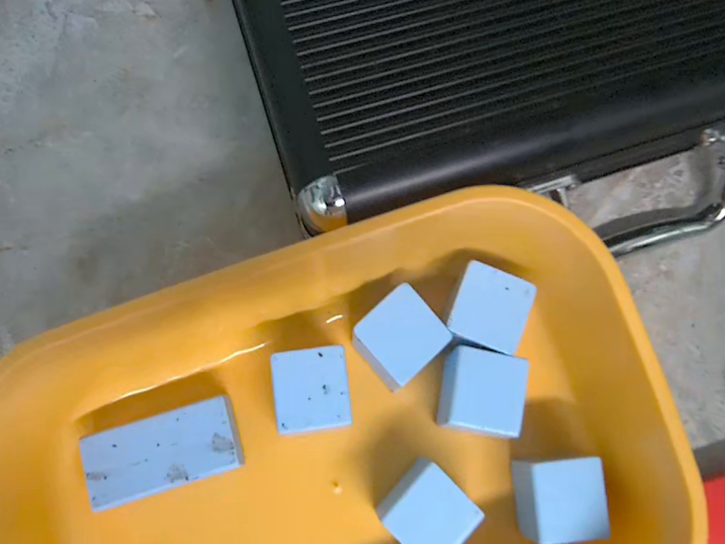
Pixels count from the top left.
In the camera's view, should the gripper head left or right to get from the blue building block at (560, 488) to the blue cube at (403, 337)?
(A) right (B) left
Answer: (B)
Mirror the photo across its vertical centre line. From the blue building block at (560, 488), which way is the blue cube at (403, 337) now, left or right?
(A) left (B) right
Answer: (B)
